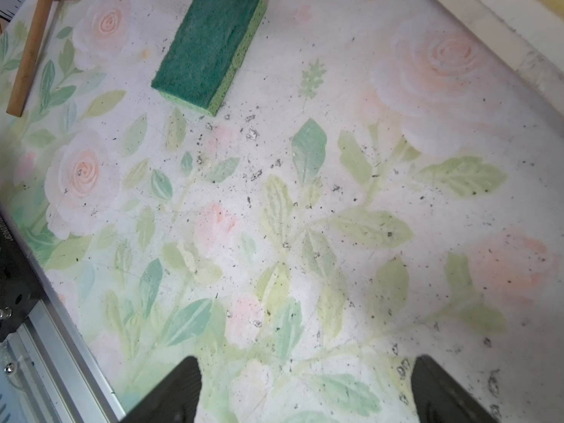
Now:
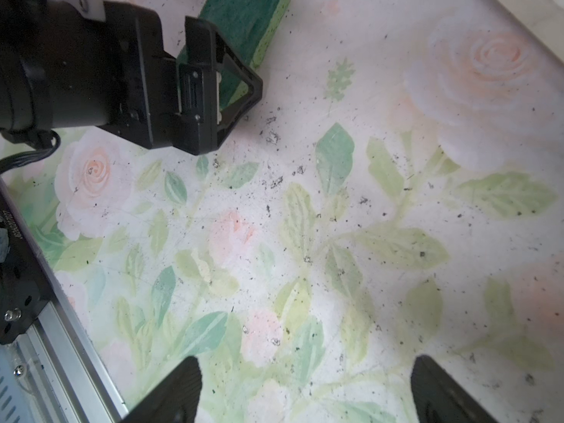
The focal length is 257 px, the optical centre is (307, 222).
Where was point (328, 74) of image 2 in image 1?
[302, 74]
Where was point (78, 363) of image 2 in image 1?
[68, 358]
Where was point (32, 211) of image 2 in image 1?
[22, 213]
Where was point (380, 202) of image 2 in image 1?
[351, 189]
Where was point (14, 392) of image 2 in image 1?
[5, 390]
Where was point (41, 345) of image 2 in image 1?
[31, 342]
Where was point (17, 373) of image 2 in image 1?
[8, 371]
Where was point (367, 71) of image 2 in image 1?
[337, 70]
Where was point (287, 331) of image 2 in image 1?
[268, 313]
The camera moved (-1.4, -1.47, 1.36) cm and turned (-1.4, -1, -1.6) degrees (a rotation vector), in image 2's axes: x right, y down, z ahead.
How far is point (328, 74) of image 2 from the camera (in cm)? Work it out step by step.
In image 1: (302, 74)
Lens distortion: small, but non-square pixels can throw off triangulation
Depth ≈ 21.1 cm
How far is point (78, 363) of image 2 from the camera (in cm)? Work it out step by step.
In image 1: (68, 358)
Lens distortion: small, but non-square pixels can throw off triangulation
Depth ≈ 24.0 cm
